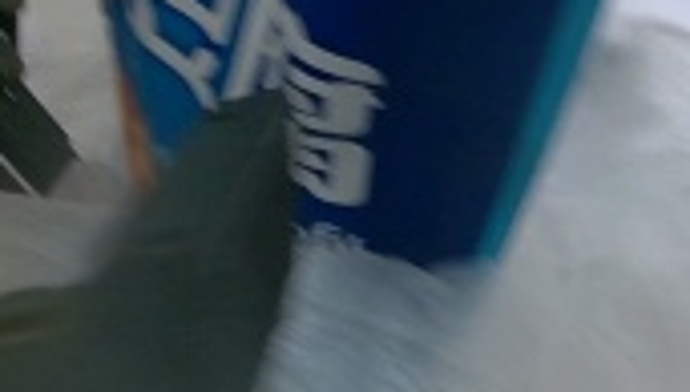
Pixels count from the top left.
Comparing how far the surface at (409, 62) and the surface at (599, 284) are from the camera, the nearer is the surface at (409, 62).
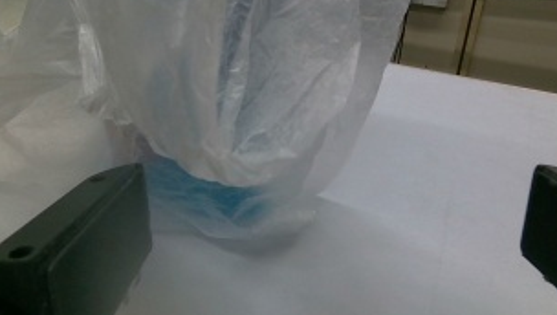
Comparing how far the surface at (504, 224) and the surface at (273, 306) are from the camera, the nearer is the surface at (273, 306).
